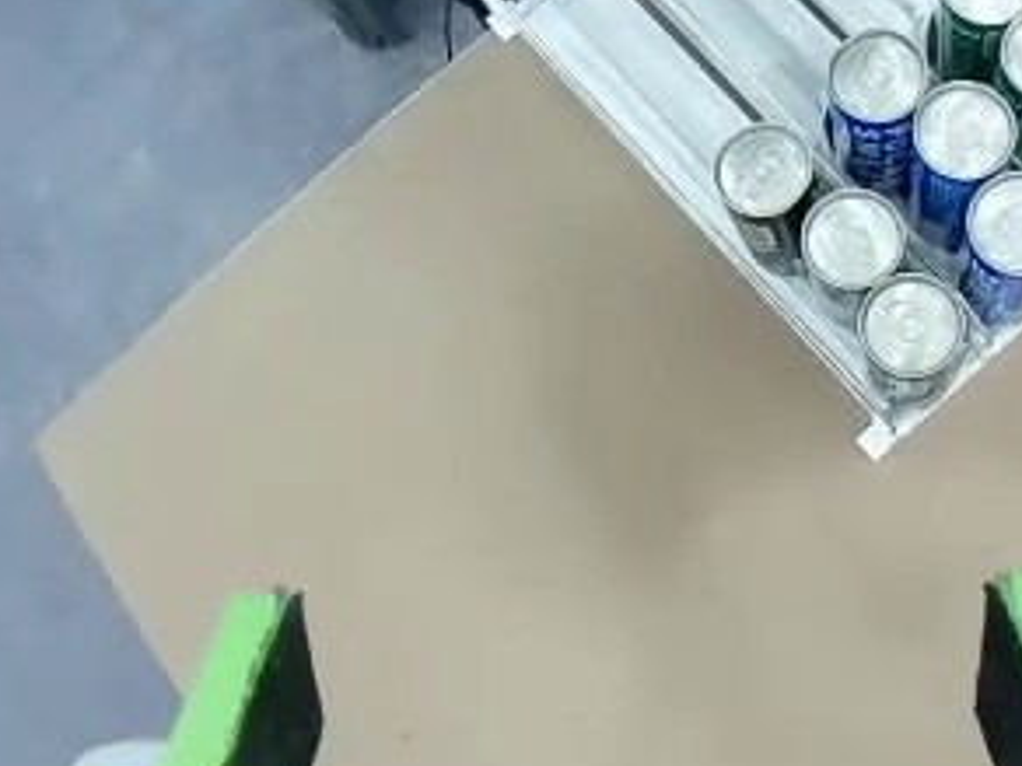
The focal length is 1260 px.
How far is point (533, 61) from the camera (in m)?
0.814
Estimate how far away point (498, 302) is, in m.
0.773
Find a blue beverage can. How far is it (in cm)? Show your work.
Position in the image: (880, 78)
Endpoints: (831, 104), (913, 118)
Size in pixels = √((913 - 831)² + (118 - 104)²) = 83 px
Actual size ≈ 4.2 cm
Depth = focal length × actual size / size in pixels = 1260 × 4.2 / 83 = 63.8 cm
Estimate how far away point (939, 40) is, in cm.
69.4
